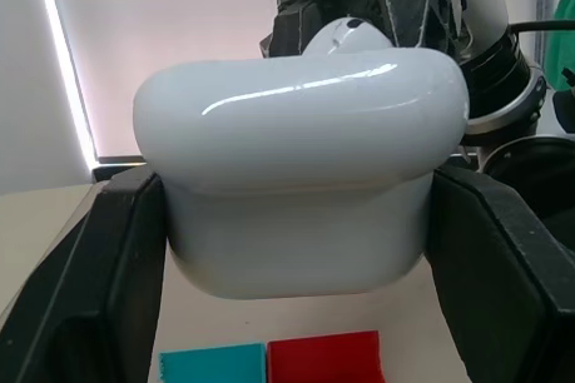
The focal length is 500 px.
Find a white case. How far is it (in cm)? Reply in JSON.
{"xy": [301, 162], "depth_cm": 7.6}
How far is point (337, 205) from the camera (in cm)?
8.7
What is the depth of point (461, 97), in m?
0.076
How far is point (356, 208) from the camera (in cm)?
8.7
